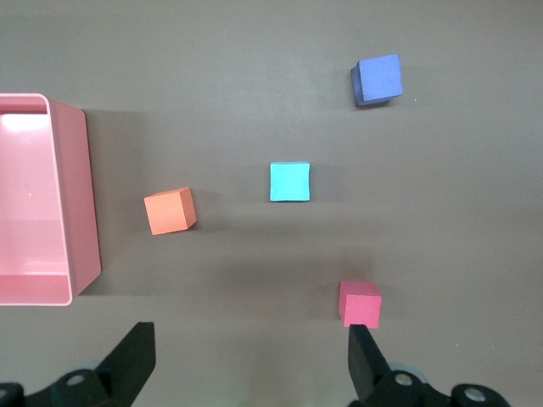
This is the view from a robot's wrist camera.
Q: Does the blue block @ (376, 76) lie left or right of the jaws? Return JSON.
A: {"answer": "right"}
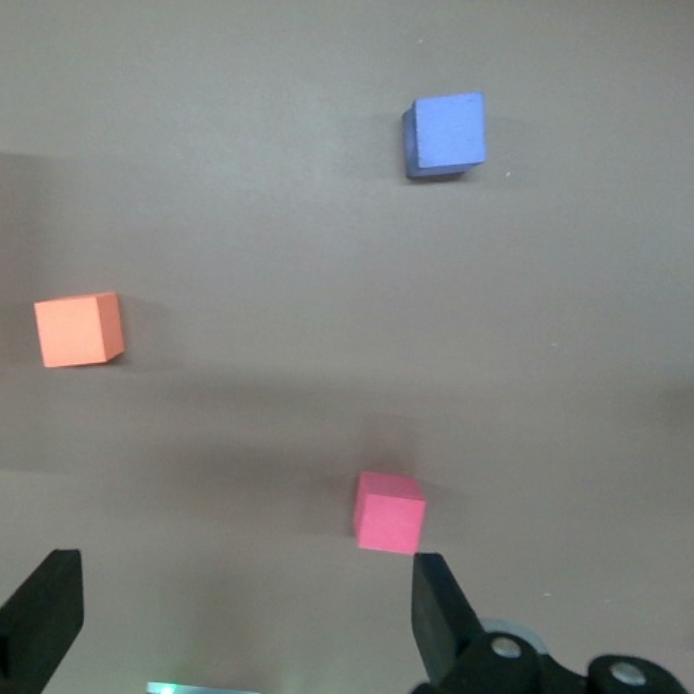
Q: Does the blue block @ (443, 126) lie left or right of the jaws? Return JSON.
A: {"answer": "right"}
